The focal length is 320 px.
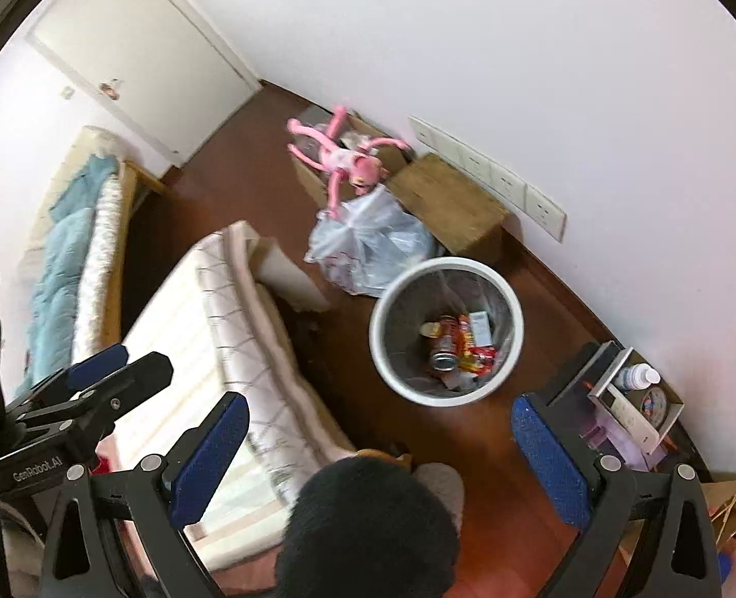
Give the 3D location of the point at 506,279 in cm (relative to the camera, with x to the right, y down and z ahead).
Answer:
(34.7, -5.0, 74.0)

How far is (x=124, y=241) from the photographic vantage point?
1271mm

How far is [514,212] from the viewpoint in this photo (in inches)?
23.49

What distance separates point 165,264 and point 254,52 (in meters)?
1.313

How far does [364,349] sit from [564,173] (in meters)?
0.637

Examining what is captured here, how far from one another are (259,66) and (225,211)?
3.612ft

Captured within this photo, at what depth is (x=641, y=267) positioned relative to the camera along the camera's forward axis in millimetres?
324

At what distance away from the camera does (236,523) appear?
330 mm

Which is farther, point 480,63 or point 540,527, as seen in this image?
point 540,527

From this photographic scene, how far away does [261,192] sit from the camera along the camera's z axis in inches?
52.31

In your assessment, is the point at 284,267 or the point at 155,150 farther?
the point at 155,150

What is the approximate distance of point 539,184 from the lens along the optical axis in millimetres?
444

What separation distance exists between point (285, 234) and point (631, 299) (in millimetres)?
1086

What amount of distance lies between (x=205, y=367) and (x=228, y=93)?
2365mm

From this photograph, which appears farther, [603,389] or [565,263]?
[565,263]

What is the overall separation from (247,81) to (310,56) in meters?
1.606

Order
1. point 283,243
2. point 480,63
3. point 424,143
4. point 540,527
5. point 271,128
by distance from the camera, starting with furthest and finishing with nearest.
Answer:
1. point 271,128
2. point 283,243
3. point 424,143
4. point 540,527
5. point 480,63

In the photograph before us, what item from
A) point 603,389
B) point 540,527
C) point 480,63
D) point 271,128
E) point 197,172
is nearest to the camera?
point 480,63

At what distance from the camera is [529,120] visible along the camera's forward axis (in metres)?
0.344

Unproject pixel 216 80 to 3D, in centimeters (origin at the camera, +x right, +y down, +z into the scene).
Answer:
(-115.5, -164.2, 174.1)

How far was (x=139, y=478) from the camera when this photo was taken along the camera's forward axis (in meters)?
0.056

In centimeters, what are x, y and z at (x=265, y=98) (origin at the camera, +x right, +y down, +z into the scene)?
(-75.3, -144.5, 185.8)

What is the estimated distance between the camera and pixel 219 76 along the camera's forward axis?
5.701 feet
